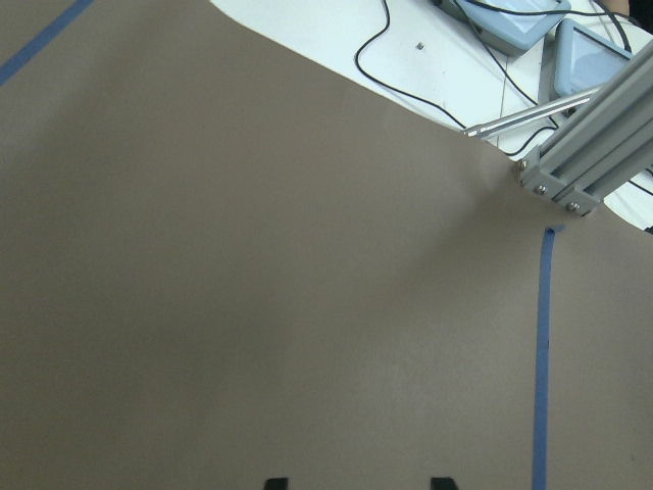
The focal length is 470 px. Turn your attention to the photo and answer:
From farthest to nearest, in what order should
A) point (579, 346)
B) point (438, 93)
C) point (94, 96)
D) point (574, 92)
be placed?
1. point (574, 92)
2. point (438, 93)
3. point (579, 346)
4. point (94, 96)

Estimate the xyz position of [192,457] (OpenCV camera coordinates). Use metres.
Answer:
(-0.065, 0.102, 0.230)

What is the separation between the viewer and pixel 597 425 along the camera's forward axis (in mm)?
316

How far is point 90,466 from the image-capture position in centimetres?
21.5

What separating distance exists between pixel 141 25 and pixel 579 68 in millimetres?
636

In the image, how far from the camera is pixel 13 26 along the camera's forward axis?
31.7cm

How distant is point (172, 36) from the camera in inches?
14.15

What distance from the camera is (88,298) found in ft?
0.82

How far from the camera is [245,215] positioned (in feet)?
1.00

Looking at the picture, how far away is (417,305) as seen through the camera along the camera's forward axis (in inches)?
12.41

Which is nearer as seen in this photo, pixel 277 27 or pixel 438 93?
pixel 277 27

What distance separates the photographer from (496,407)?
0.30 meters

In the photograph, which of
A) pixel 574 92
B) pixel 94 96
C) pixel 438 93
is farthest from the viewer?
pixel 574 92

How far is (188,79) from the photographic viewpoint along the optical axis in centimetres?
34.5

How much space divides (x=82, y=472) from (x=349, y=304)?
16.5cm

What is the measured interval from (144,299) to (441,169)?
0.25 meters

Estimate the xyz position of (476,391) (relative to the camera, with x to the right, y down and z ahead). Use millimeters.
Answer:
(94, 90, 299)

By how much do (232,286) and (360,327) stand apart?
0.270 feet

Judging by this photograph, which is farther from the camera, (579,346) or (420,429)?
(579,346)

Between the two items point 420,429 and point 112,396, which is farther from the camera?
point 420,429

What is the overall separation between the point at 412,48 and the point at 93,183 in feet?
1.64

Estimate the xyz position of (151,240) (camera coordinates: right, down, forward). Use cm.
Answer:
(-10.2, -0.4, 27.7)

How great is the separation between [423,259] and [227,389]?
0.16 meters
